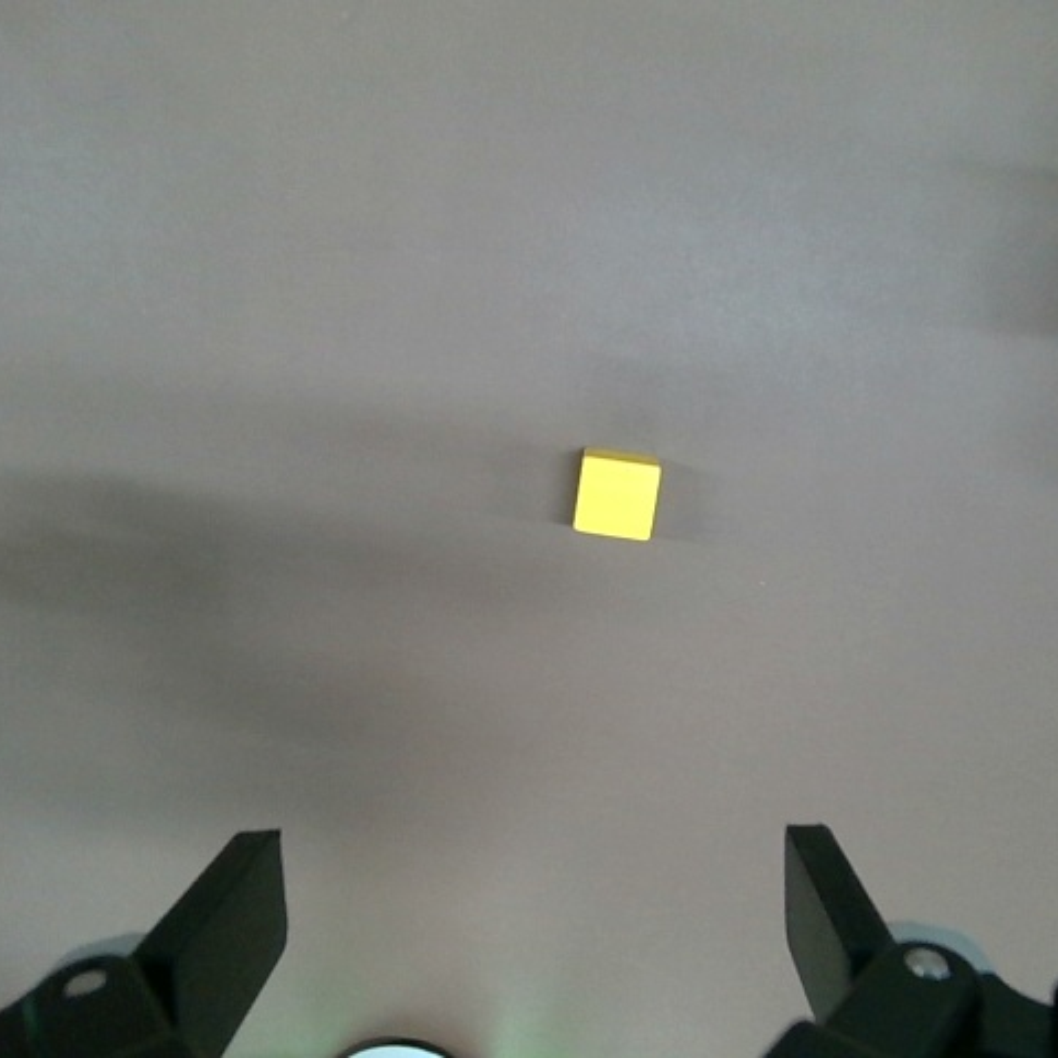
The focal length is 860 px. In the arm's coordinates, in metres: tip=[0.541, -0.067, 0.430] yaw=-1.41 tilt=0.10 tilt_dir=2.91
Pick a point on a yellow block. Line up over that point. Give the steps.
Yellow block: at (618, 490)
Spot straight below the gripper: (591, 500)
Gap right in the picture ≈ 0.016 m
Gap up in the picture ≈ 0.007 m
Picture right, in the arm's axes = (cos(yaw), sin(yaw)) = (cos(-1.41), sin(-1.41)) = (0.160, -0.987)
Picture up, in the arm's axes = (-sin(yaw), cos(yaw)) = (0.987, 0.160)
Move = gap right × picture right + gap up × picture up = 0.016 × (0.160, -0.987) + 0.007 × (0.987, 0.160) = (0.009, -0.015) m
Target = tip + move = (0.541, -0.067) + (0.009, -0.015) = (0.550, -0.082) m
Length of the move = √(0.009² + (-0.015)²) = 0.017 m
Lined up before the move (within 0.02 m)? 0.017 < 0.02, so yes
